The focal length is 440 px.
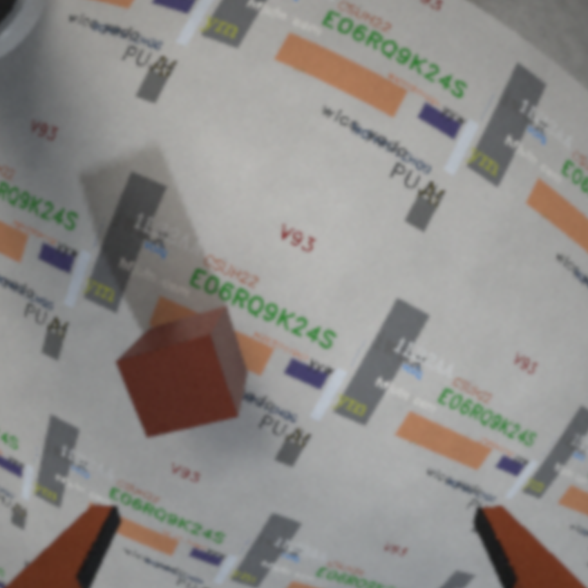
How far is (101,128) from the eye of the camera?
0.829 feet

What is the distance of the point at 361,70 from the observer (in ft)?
0.821

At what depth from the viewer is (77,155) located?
0.255 metres

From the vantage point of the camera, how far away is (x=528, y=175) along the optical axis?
0.864ft

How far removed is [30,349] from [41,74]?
0.193 meters

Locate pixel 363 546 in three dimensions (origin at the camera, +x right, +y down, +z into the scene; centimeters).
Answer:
(5.7, 20.4, 31.7)

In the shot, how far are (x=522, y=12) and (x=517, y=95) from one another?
1245 millimetres

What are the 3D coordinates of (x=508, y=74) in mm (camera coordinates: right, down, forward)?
(141, -151, 250)

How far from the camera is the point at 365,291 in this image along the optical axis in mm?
277

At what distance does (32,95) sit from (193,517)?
332 mm

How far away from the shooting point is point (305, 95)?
0.830ft

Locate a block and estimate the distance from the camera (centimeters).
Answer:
[186,374], 21.6 centimeters

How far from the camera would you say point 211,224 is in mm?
267

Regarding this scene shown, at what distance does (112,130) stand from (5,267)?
0.396 feet

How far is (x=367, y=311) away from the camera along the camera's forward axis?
0.916 feet
